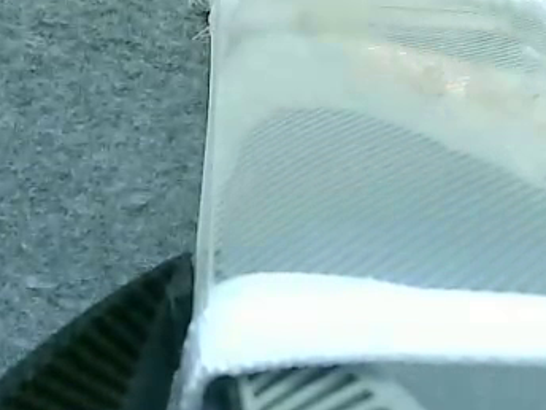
distance from camera to the spot at pixel 500,181	9.7 inches.
foreground pick, the spot at pixel 59,402 vs the spot at pixel 13,210	The spot at pixel 59,402.
depth to the spot at pixel 340,239	9.0 inches.
farther item, the spot at pixel 173,226 vs the spot at pixel 319,177	The spot at pixel 173,226.
camera range to the spot at pixel 500,207	9.5 inches.
